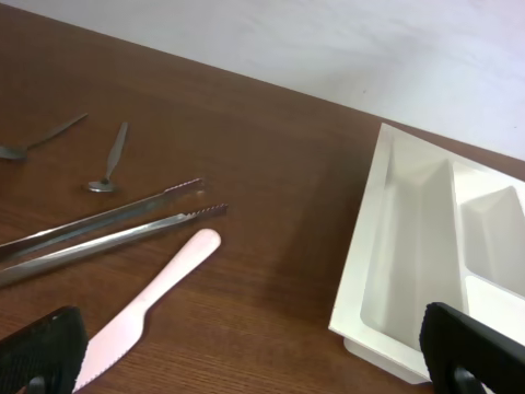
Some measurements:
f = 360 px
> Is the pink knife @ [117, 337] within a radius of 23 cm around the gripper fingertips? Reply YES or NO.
YES
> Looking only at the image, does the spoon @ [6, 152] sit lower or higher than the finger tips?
In the image, the spoon @ [6, 152] appears higher than the finger tips.
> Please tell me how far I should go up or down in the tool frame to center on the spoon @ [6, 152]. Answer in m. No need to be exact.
It's 0.03 m down in the gripper's frame.
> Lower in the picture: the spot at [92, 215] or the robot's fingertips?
The robot's fingertips are lower in the picture.
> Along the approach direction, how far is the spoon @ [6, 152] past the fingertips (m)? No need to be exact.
0.24 m along the approach axis.
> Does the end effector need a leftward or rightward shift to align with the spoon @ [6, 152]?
Should be left.
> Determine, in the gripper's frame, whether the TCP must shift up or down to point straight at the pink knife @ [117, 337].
The gripper should go down.
